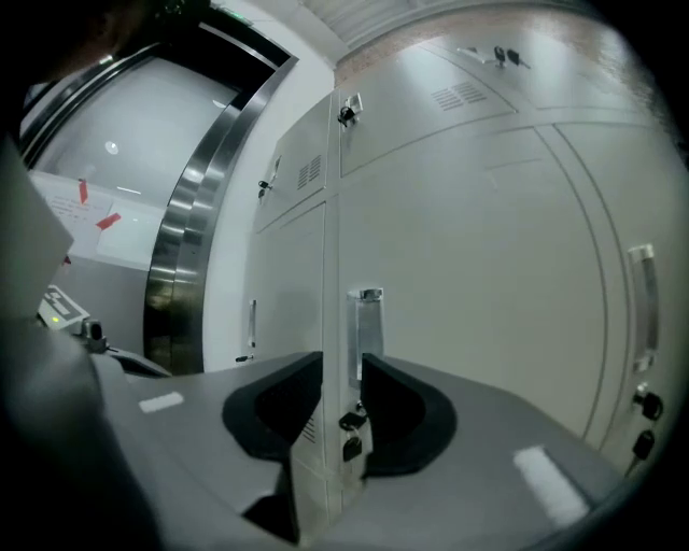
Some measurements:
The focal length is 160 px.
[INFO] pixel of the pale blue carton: Not in the image
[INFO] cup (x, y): Cup not found
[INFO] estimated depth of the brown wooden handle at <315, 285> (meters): No brown wooden handle visible
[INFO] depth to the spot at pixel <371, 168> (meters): 0.198
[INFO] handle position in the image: <368, 335>
